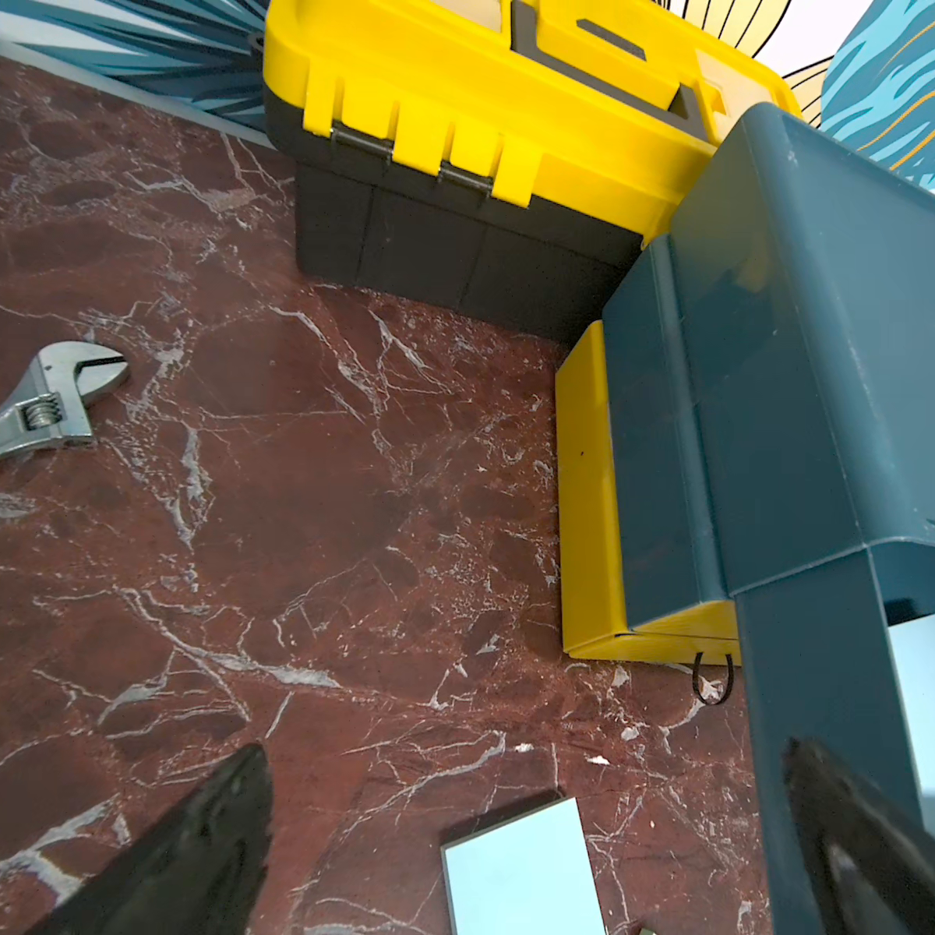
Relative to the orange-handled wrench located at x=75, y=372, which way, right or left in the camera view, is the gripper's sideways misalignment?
right
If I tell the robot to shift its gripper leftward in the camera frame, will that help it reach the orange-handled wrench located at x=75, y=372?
yes
